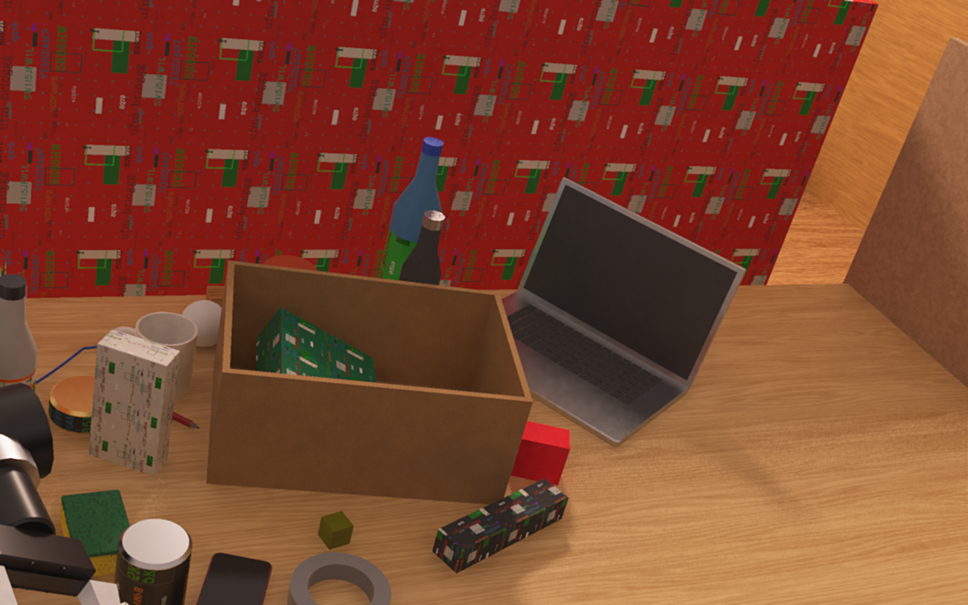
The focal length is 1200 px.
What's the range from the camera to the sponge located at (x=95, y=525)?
1.33 m
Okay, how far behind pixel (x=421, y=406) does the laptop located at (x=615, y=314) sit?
0.50 m
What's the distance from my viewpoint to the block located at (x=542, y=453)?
1.62 m
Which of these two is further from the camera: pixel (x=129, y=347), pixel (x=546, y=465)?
Pixel (x=546, y=465)
